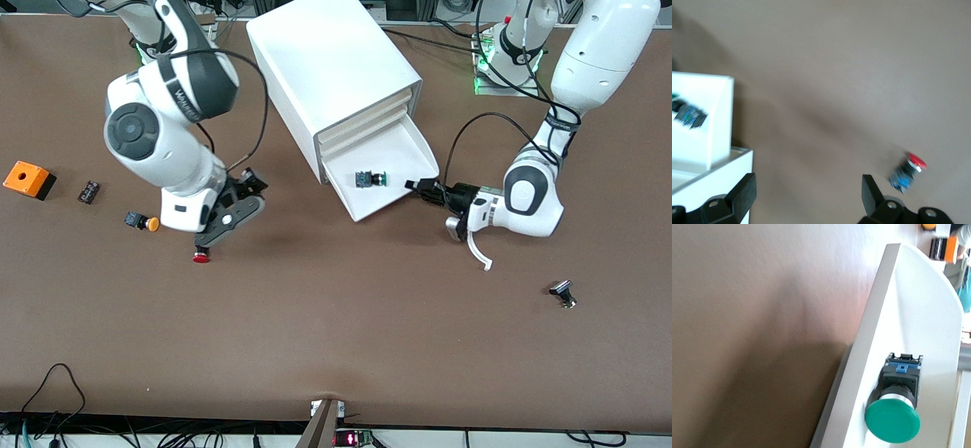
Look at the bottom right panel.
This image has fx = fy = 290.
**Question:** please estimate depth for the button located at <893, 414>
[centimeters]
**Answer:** Close to 18.6 centimeters.

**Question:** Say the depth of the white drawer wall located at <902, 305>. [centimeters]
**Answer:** 27.0 centimeters.

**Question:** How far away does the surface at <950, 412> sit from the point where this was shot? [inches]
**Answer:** 11.4 inches or so.

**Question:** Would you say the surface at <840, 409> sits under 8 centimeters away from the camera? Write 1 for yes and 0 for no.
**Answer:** 0

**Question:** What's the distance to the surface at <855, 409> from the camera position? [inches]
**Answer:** That's 6.1 inches.

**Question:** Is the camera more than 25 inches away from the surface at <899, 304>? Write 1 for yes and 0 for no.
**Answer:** 0

